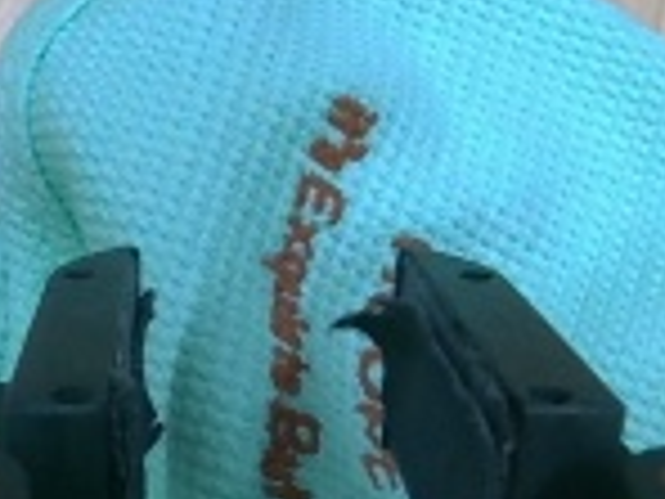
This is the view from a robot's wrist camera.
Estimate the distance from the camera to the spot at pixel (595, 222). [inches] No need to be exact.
6 inches
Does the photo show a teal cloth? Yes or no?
yes
